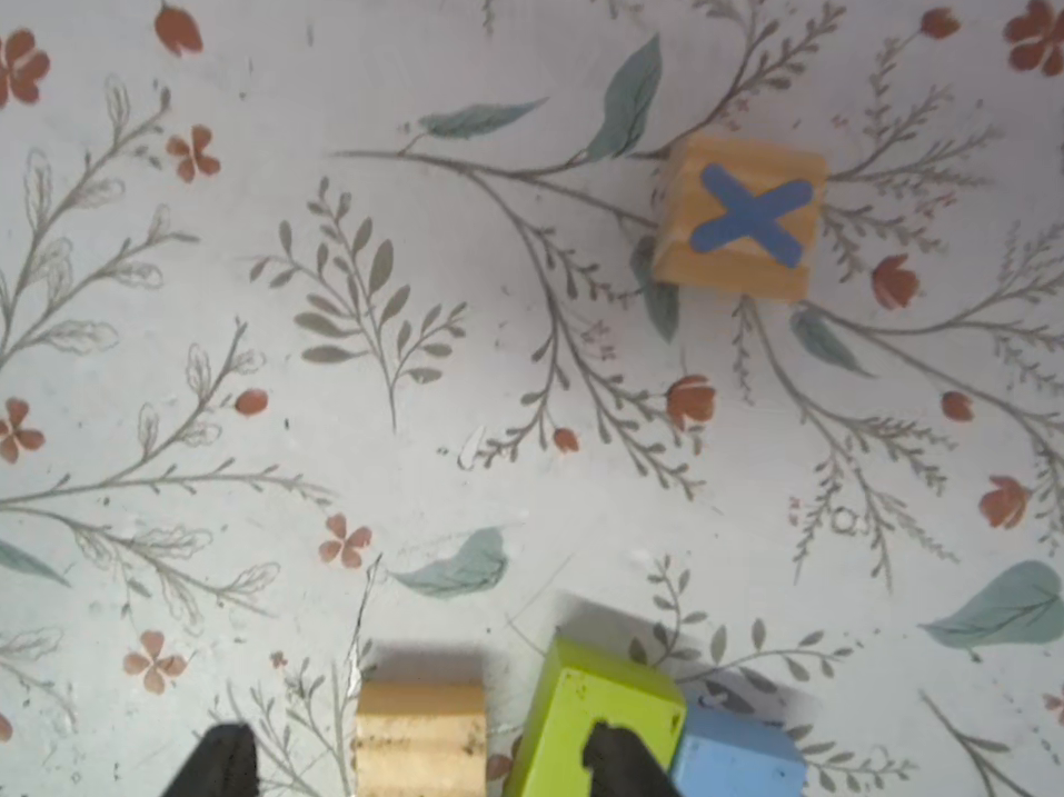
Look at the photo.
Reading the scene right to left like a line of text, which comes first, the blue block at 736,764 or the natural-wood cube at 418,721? the blue block
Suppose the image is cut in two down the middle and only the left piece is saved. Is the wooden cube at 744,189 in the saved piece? no
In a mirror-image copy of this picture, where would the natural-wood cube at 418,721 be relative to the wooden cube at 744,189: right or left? right
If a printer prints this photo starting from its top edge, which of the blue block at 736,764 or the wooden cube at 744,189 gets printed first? the wooden cube
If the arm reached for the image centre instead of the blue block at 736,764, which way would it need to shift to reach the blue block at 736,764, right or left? right
